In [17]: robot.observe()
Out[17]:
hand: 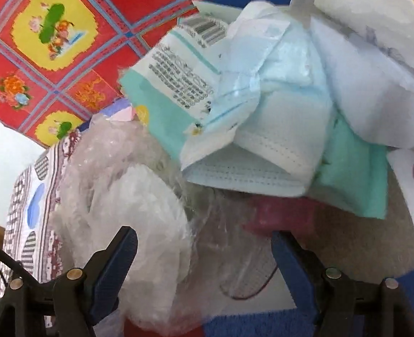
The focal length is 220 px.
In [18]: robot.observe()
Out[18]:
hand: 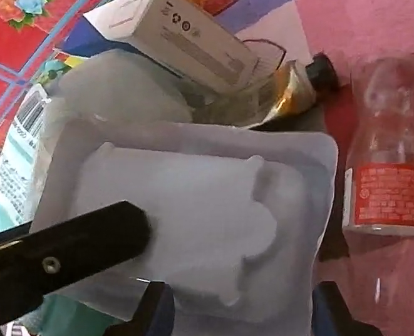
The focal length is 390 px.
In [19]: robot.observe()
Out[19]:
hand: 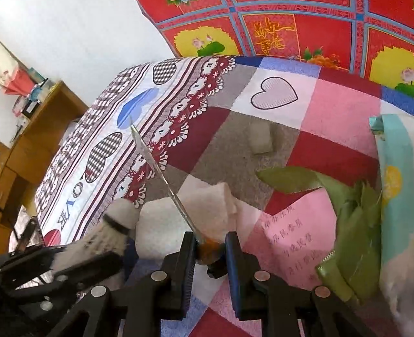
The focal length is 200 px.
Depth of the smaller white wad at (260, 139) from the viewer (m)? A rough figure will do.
About 0.17 m from the camera.
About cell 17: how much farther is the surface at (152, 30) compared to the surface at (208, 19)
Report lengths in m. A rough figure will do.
Around 0.07 m, I think.
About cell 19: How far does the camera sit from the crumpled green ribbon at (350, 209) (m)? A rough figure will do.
The depth is 0.08 m.
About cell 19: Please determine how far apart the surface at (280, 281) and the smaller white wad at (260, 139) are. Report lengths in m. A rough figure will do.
0.12 m or so.
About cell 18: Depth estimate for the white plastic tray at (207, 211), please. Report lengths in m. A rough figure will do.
Roughly 0.13 m.
